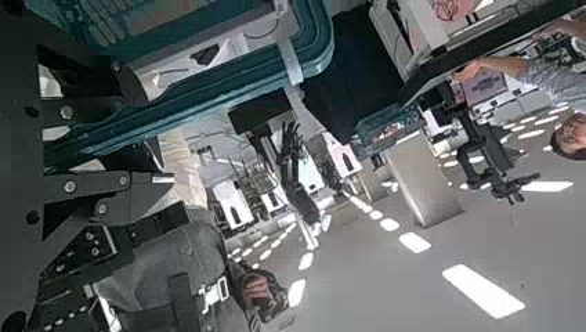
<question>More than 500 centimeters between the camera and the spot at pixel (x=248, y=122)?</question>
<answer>No</answer>
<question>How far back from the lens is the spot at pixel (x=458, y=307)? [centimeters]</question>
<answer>309.9</answer>
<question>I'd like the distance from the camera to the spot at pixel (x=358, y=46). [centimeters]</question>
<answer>227.8</answer>
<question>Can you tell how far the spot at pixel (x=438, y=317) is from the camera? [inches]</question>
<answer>122.6</answer>
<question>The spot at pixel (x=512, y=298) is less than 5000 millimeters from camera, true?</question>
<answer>Yes</answer>
